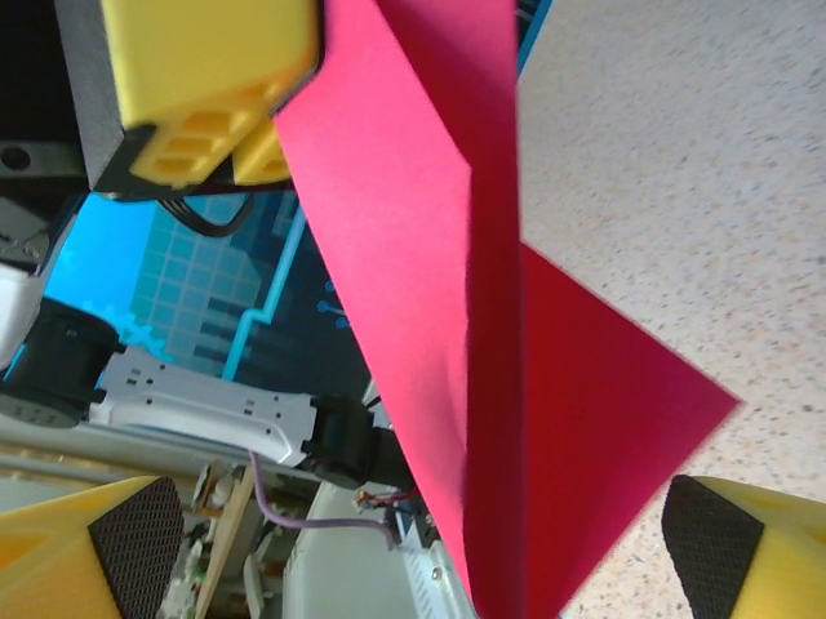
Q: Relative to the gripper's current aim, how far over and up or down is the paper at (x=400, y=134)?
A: left: 4 millimetres, up: 62 millimetres
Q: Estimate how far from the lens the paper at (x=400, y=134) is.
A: 82 millimetres
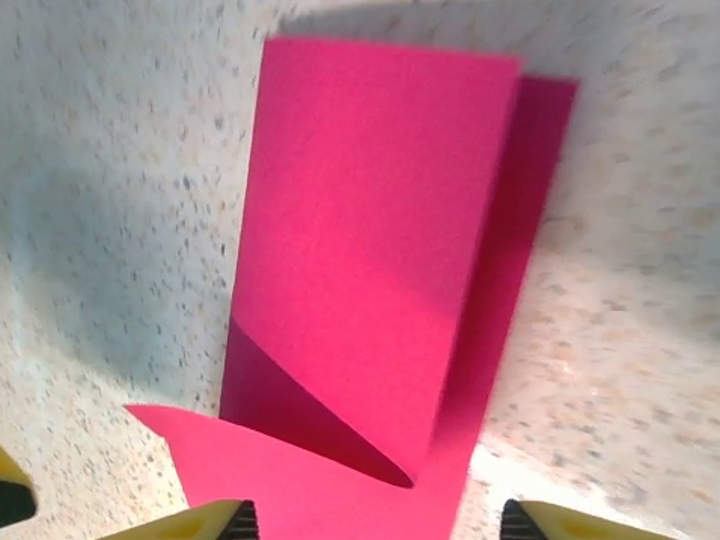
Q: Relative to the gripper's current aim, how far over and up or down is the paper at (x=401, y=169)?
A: right: 6 millimetres, up: 37 millimetres
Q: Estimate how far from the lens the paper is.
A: 153 millimetres
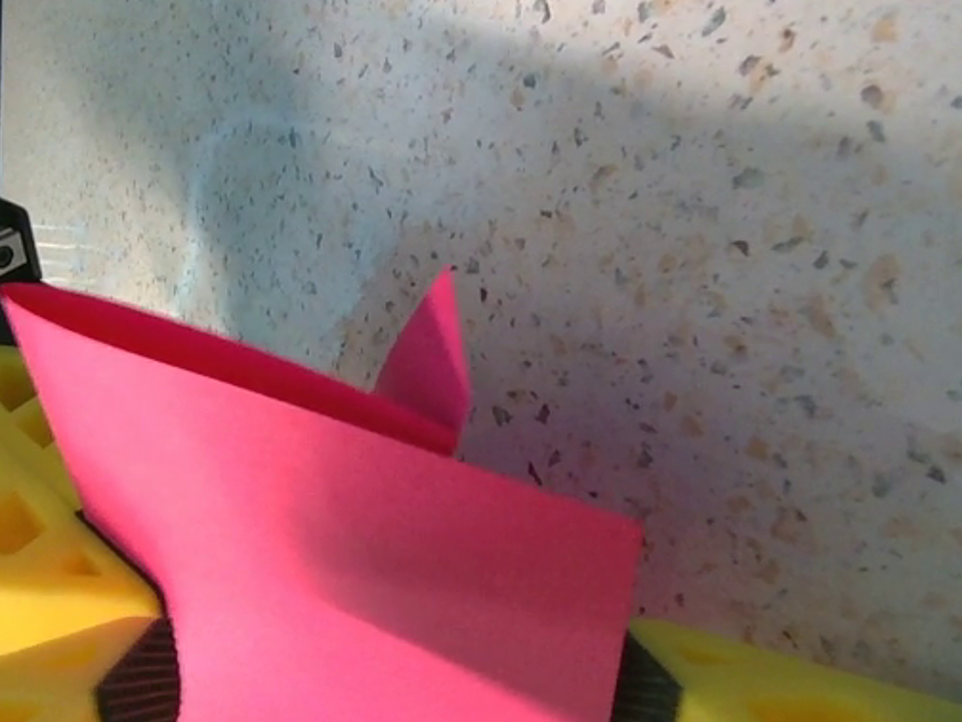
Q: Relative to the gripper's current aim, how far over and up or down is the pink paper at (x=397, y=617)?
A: right: 2 millimetres, up: 3 millimetres
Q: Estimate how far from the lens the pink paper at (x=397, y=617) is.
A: 95 millimetres
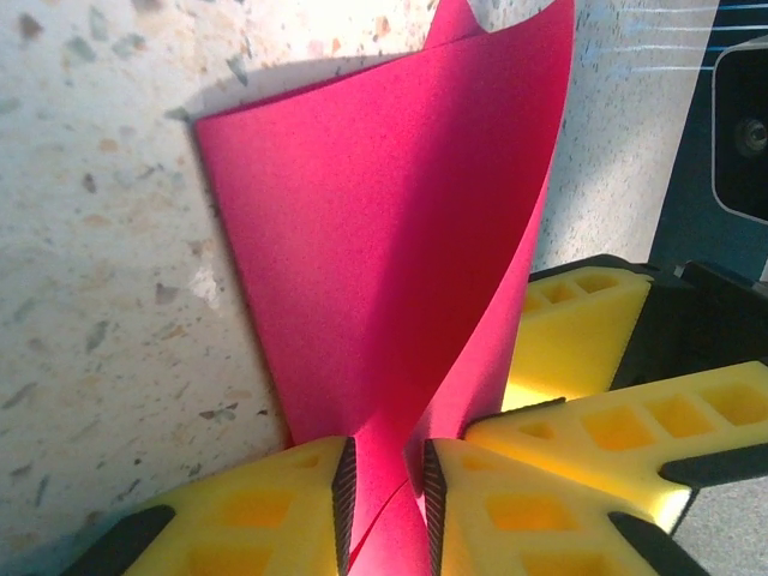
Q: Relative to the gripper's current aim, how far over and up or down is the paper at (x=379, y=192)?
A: left: 2 millimetres, up: 50 millimetres
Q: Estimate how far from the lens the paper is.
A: 82 millimetres
